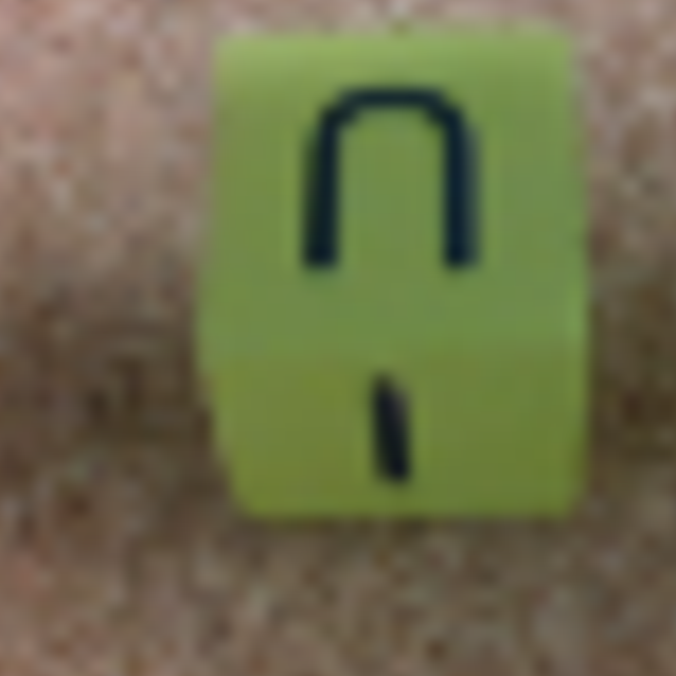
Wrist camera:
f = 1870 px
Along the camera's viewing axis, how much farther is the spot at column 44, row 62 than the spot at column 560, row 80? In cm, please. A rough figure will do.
5 cm

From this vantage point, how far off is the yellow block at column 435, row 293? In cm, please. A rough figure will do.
16 cm

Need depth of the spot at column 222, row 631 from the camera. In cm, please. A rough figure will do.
18 cm

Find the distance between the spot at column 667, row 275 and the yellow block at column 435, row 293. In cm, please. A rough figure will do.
4 cm

